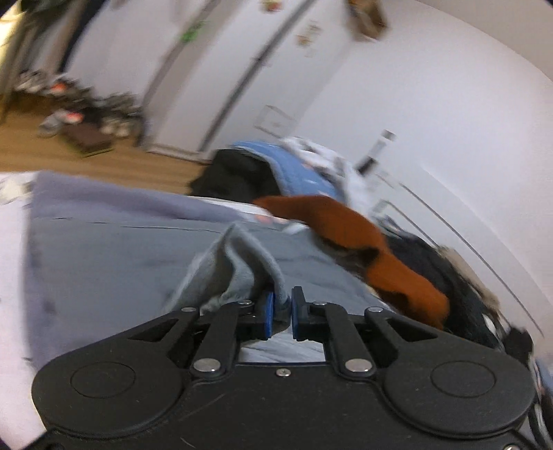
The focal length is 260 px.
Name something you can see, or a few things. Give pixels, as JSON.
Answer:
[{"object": "sleeve", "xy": [238, 267]}]

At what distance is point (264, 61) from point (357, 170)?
1.08 metres

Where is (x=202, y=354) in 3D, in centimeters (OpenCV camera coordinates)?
(-2.3, 3.6, 6.5)

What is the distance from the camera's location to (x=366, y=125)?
192.6 centimetres

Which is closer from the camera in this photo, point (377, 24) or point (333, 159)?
point (333, 159)

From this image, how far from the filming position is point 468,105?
1.47 meters

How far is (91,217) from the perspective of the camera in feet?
0.74

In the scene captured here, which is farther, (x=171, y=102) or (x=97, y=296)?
(x=171, y=102)

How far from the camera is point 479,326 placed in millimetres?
540

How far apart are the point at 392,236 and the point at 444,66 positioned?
174.4cm

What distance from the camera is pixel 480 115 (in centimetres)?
141.9

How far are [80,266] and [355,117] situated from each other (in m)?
2.18

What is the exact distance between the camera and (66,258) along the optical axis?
16.6 centimetres

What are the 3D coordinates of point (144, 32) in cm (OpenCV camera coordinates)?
(-94.7, -132.1, 118.3)

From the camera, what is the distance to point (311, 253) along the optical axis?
0.49 m

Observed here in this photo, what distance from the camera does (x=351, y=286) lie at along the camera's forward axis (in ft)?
1.58

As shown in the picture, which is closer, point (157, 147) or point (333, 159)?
point (333, 159)

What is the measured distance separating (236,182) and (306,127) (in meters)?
1.59
